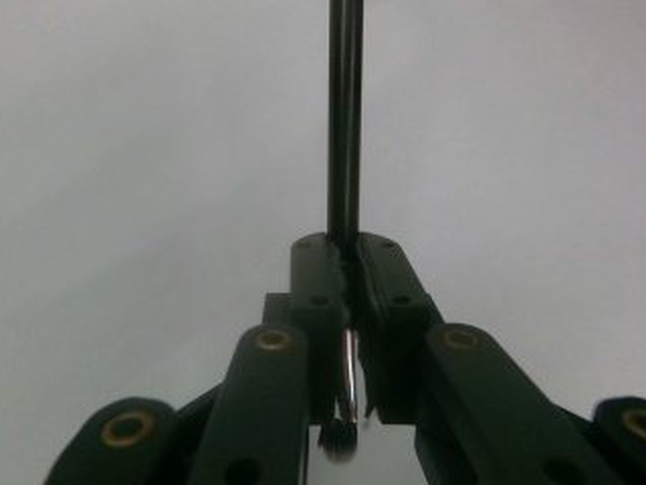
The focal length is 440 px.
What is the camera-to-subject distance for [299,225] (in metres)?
0.16

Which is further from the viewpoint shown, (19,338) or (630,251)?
(630,251)

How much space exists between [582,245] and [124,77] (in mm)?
198

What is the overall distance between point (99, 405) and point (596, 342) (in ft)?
0.58

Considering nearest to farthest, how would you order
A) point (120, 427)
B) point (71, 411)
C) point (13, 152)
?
point (120, 427)
point (71, 411)
point (13, 152)

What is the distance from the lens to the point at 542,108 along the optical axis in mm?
206

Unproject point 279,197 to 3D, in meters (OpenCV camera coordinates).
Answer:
(-0.017, -0.017, 0.165)

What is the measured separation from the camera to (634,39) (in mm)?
234

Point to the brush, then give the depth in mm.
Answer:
[344, 122], 81 mm

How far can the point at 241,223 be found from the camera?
0.521 ft

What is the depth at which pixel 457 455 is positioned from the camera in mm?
64

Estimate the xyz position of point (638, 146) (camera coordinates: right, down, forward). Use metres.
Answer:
(0.147, -0.045, 0.210)

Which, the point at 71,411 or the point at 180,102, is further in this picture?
the point at 180,102

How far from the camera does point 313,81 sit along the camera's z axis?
7.32 inches

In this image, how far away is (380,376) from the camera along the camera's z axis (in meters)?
0.08

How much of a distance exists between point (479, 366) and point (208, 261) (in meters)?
0.11

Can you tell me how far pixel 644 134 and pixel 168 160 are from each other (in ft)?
0.71

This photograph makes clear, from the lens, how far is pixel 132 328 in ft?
0.46
